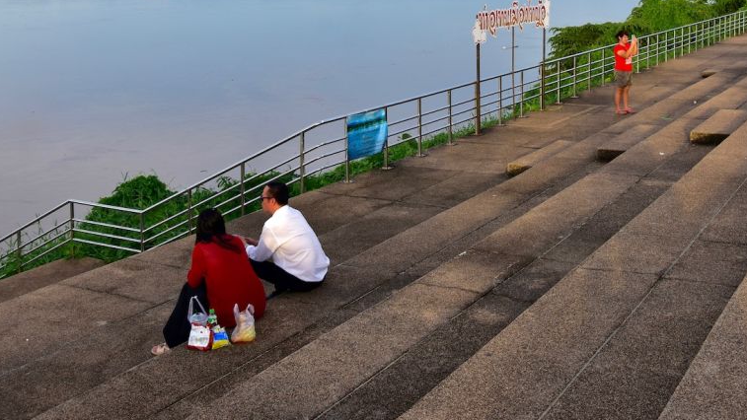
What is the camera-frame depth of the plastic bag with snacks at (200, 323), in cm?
653.9
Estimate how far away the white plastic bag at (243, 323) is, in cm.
674.2
